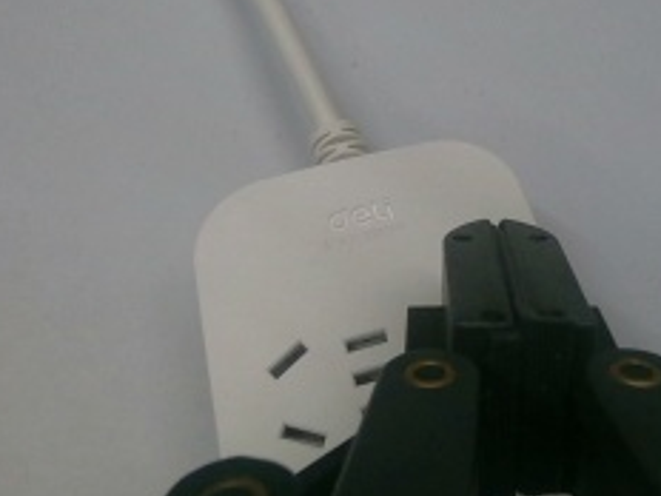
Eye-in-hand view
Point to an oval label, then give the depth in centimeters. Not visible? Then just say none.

none

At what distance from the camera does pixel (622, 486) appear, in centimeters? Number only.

5.8

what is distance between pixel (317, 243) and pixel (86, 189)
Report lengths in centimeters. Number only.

7.8

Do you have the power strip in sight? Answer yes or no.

yes

